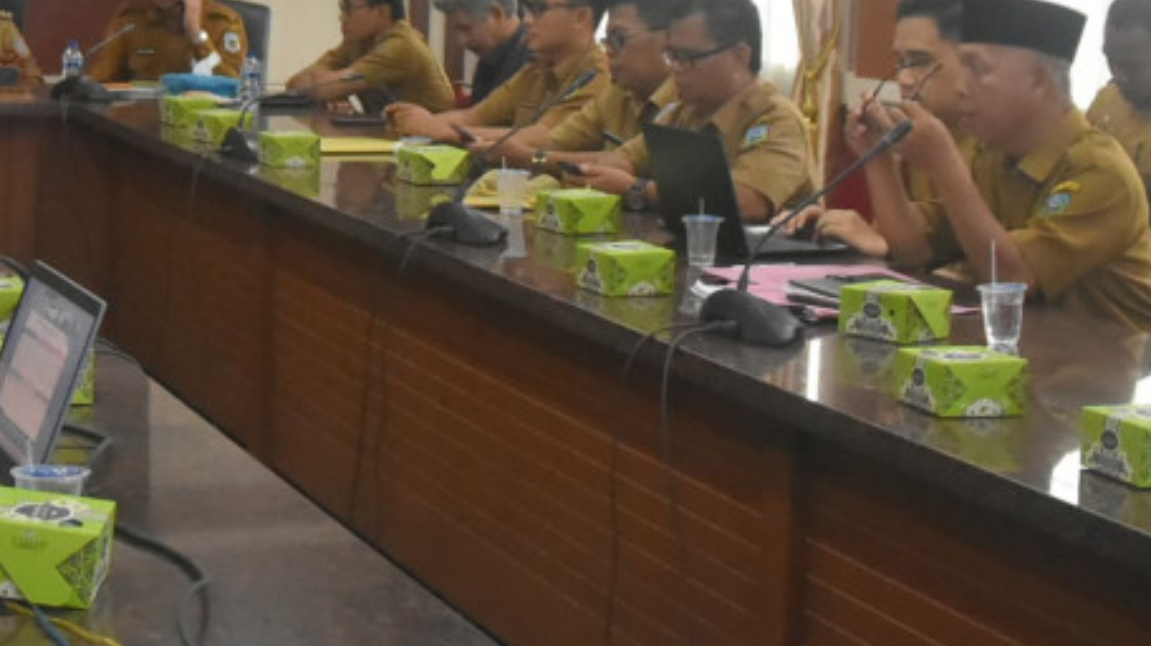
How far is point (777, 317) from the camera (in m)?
2.725
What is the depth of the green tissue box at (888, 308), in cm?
271.1
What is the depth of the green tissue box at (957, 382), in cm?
235.2
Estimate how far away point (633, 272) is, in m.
3.029
